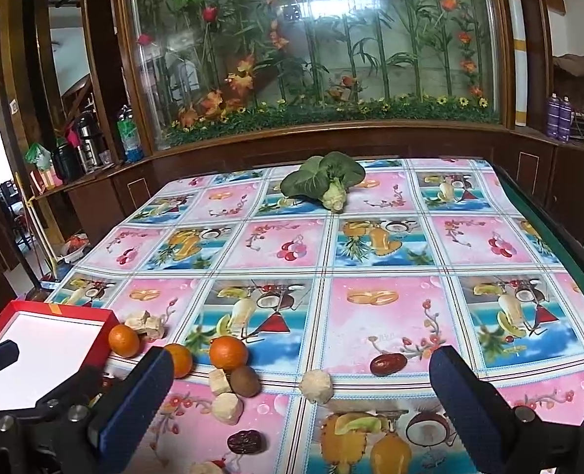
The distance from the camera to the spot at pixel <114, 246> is 0.495m.
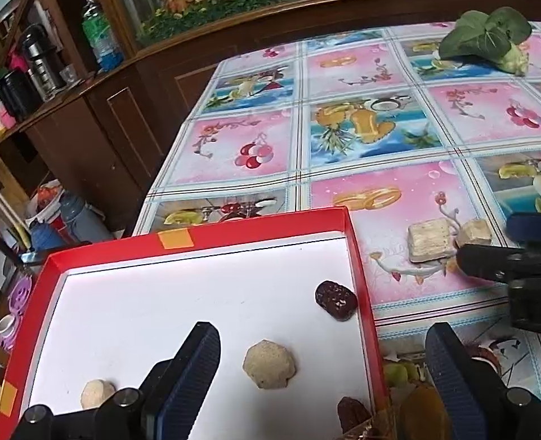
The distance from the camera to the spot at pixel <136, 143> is 1.282m.
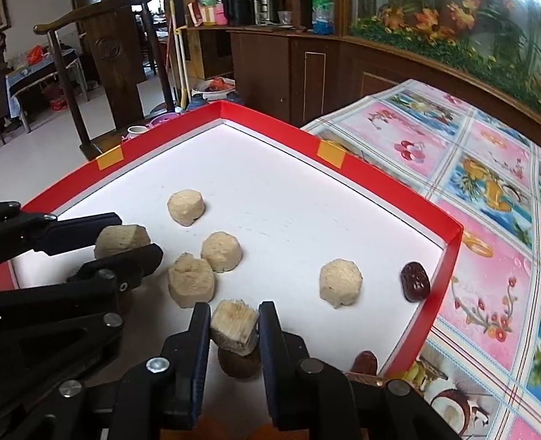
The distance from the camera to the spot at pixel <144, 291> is 0.155m.
